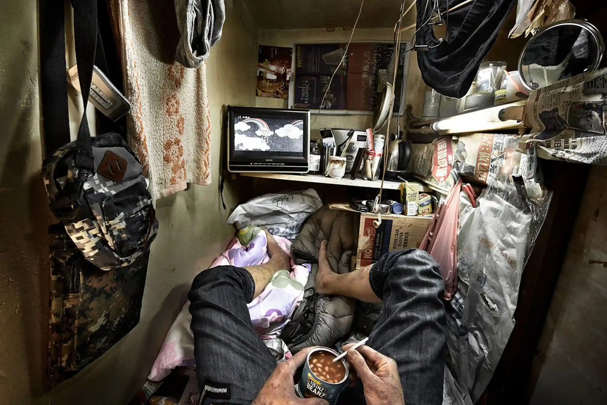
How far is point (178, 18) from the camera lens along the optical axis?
623 millimetres

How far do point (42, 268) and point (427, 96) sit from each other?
1882mm

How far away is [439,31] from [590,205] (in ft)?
4.50

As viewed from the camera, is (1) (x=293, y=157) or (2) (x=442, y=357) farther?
(1) (x=293, y=157)

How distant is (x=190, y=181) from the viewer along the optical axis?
3.28 ft

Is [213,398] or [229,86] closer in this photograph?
[213,398]

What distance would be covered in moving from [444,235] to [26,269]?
1.28 meters

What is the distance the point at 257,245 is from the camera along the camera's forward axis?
4.98 feet

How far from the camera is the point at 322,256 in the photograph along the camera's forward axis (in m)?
1.52

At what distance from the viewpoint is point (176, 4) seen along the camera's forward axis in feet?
2.02

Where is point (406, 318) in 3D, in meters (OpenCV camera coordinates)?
(0.33, 0.37, 0.85)

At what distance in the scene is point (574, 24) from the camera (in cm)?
60

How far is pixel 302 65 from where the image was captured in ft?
6.31

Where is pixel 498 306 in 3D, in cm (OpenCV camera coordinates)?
(62, 33, 85)

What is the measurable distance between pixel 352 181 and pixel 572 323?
987 millimetres

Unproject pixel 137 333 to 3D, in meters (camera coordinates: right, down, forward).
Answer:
(-0.56, 0.44, 0.90)

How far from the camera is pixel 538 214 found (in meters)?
0.77

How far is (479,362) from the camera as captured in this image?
0.89 metres

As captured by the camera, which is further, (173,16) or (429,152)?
(429,152)

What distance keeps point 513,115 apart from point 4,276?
1260 mm

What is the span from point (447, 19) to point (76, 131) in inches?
43.7

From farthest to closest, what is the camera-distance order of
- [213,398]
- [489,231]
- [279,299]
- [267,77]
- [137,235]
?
1. [267,77]
2. [279,299]
3. [489,231]
4. [213,398]
5. [137,235]

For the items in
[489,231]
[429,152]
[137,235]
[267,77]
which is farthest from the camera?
[267,77]
